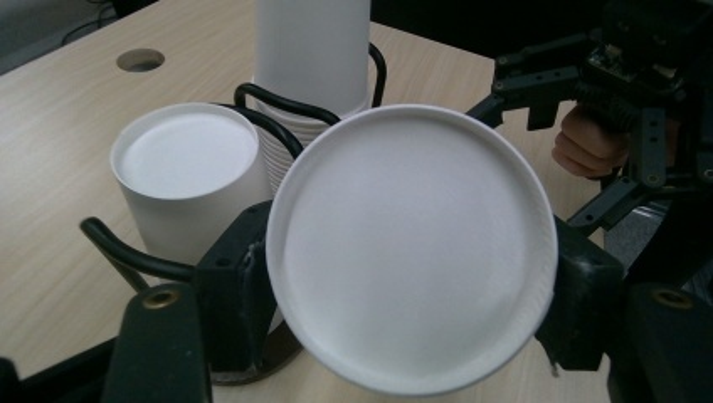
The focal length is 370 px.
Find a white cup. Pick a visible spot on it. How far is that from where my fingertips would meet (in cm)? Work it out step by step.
Where the fingertips would meet: at (388, 225), depth ≈ 11.4 cm
White cup: at (411, 247), depth ≈ 7.4 cm
Ahead = object depth − fingertip depth = 7.4 − 11.4 = -4.0 cm
Right of the fingertips ≈ 0.1 cm
Down from the fingertips ≈ 0.2 cm
Straight-line distance = √(ahead² + right² + down²) = √((-4.0)² + 0.1² + 0.2²) = 4.0 cm
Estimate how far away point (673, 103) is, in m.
0.19
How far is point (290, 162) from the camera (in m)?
0.23
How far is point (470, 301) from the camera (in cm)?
7.4
